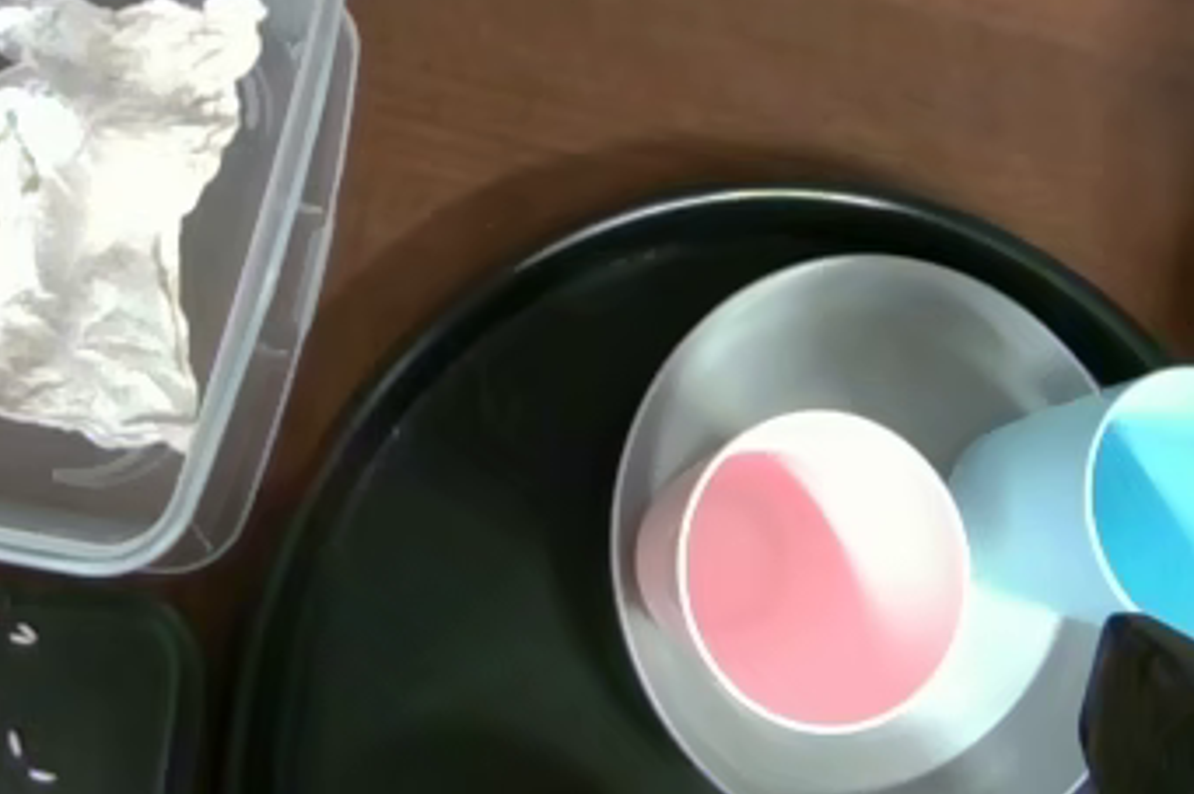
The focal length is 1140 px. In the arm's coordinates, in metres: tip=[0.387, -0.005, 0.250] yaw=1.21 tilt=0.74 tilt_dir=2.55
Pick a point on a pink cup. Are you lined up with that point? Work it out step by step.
Pink cup: at (803, 554)
Where the gripper would land if lowered straight down: (366, 609)
Gap right in the picture ≈ 0.108 m
Gap up in the picture ≈ 0.016 m
Picture right, in the arm's axes = (cos(yaw), sin(yaw)) = (cos(1.21), sin(1.21)) = (0.353, 0.936)
Picture up, in the arm's axes = (-sin(yaw), cos(yaw)) = (-0.936, 0.353)
Move = gap right × picture right + gap up × picture up = 0.108 × (0.353, 0.936) + 0.016 × (-0.936, 0.353) = (0.023, 0.107) m
Goal = tip + move = (0.387, -0.005) + (0.023, 0.107) = (0.410, 0.102) m
Distance to move = √(0.023² + 0.107²) = 0.109 m
Lined up (within 0.02 m)? 0.109 ≥ 0.02, so no
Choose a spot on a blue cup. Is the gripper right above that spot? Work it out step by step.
Blue cup: at (1139, 494)
Where the gripper would land if lowered straight down: (366, 609)
Gap right in the picture ≈ 0.229 m
Gap up in the picture ≈ 0.036 m
Picture right, in the arm's axes = (cos(yaw), sin(yaw)) = (cos(1.21), sin(1.21)) = (0.353, 0.936)
Picture up, in the arm's axes = (-sin(yaw), cos(yaw)) = (-0.936, 0.353)
Move = gap right × picture right + gap up × picture up = 0.229 × (0.353, 0.936) + 0.036 × (-0.936, 0.353) = (0.047, 0.227) m
Goal = tip + move = (0.387, -0.005) + (0.047, 0.227) = (0.434, 0.222) m
Distance to move = √(0.047² + 0.227²) = 0.232 m
Lined up (within 0.02 m)? 0.232 ≥ 0.02, so no
